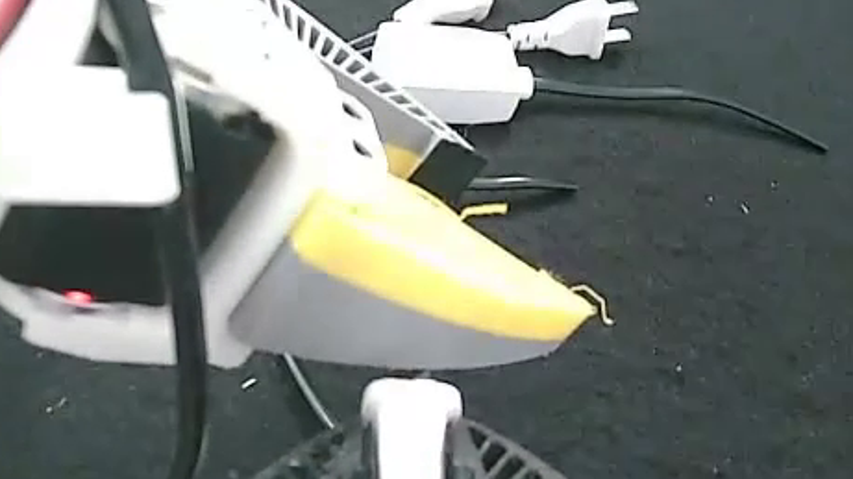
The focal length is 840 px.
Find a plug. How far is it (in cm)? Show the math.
Pixel: (576, 30)
Opposite edges: (566, 6), (587, 56)
Span in pixels = sqrt((587 - 566)^2 + (56 - 6)^2) = 54 px
True span ≈ 1.9 cm
Depth = focal length * true span / span in pixels = 840 * 1.9 / 54 = 29.6 cm
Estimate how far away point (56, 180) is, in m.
0.08
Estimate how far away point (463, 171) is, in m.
0.18
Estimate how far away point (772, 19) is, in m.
0.35
